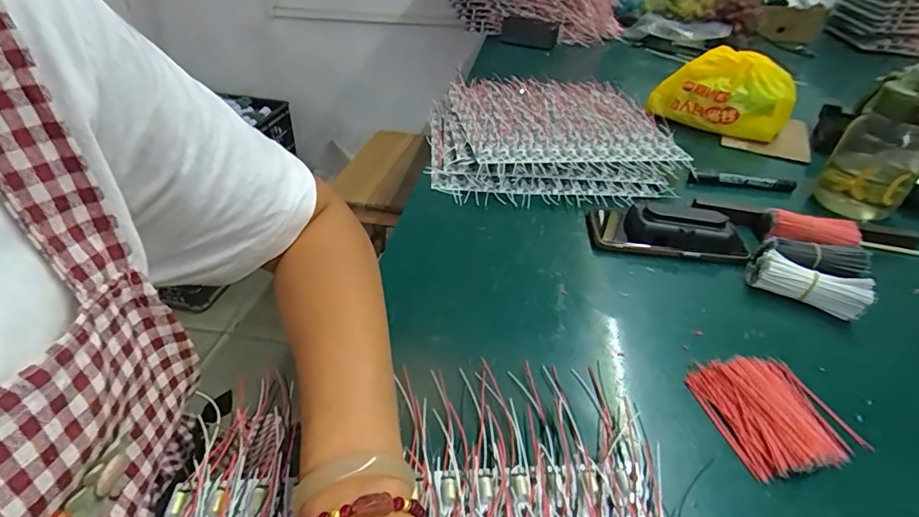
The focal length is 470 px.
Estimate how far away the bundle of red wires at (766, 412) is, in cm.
34.6
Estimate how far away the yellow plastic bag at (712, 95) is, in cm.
75.8
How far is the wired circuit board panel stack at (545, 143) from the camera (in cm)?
70.4
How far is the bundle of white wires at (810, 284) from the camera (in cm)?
44.5
